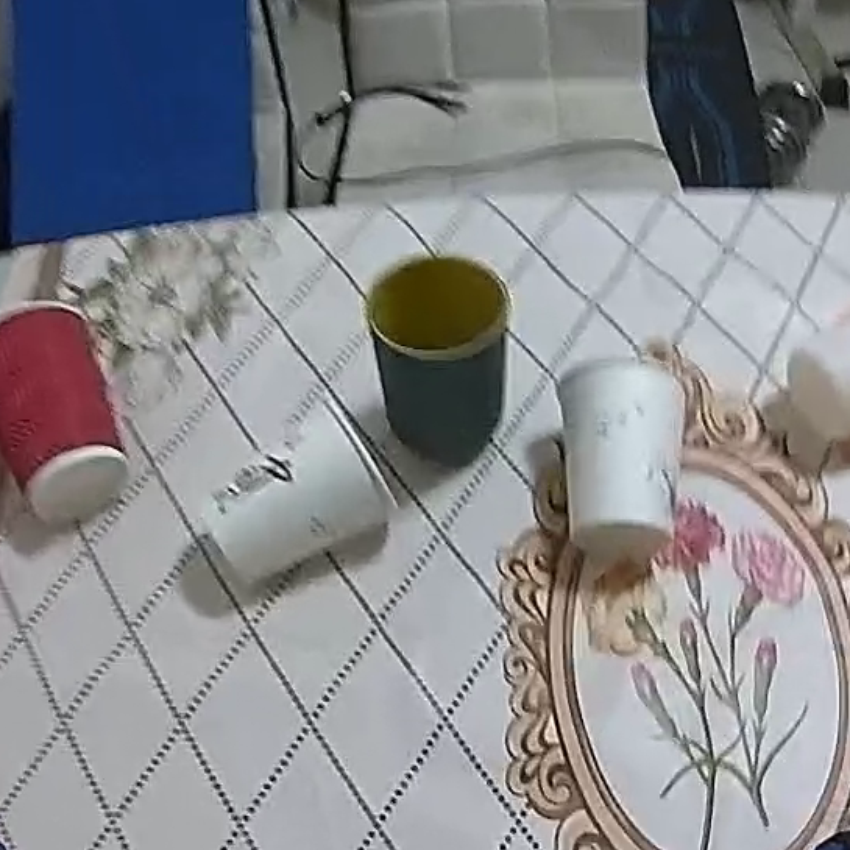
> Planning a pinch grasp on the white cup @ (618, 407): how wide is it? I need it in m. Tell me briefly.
Approximately 0.059 meters.
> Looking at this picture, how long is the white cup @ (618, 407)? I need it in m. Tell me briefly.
About 0.100 meters.
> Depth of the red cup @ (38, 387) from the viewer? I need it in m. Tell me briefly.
Estimated at 0.496 meters.
